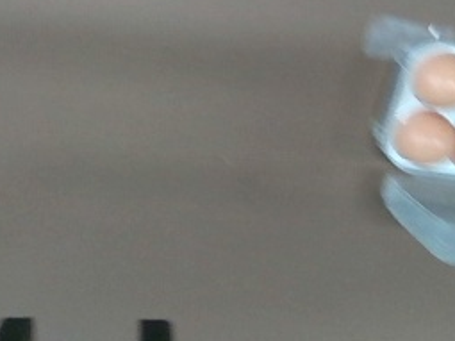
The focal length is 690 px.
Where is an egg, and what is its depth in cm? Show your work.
Location: (441, 77)
Endpoints: (444, 54), (444, 106)
Span in pixels = 106 − 54 = 52 px
Physical span ≈ 3.7 cm
Depth = focal length × physical span / span in pixels = 690 × 3.7 / 52 = 49.1 cm
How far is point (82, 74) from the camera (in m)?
0.518
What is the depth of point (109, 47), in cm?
51.3
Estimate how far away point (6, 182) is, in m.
0.543
